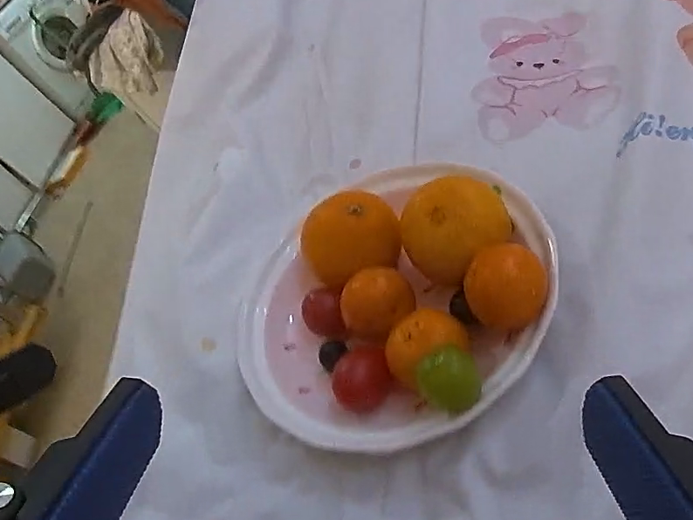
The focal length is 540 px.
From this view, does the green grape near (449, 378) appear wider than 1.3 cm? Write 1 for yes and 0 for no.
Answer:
1
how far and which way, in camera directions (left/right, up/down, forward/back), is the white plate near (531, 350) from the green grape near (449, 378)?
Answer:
right 4.0 cm, up 1.1 cm, forward 0.4 cm
